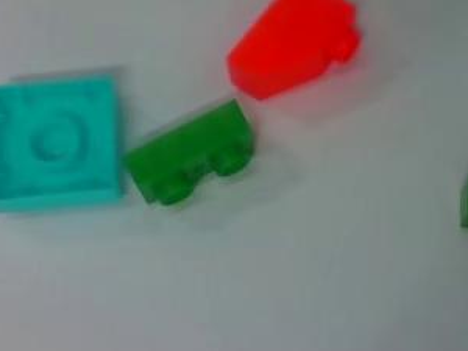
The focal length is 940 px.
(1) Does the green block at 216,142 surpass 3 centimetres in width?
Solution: no
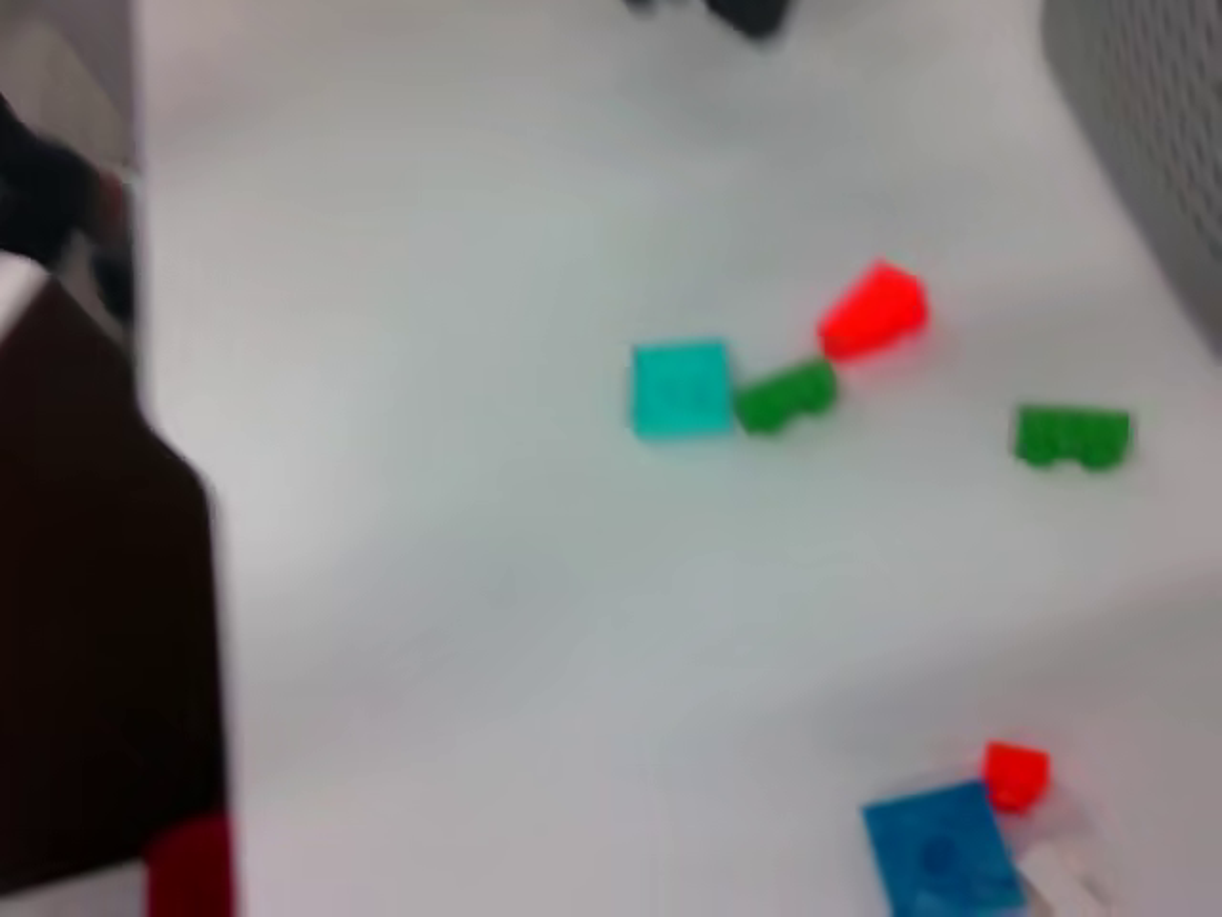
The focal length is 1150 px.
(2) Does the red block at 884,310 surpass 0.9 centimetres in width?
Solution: yes
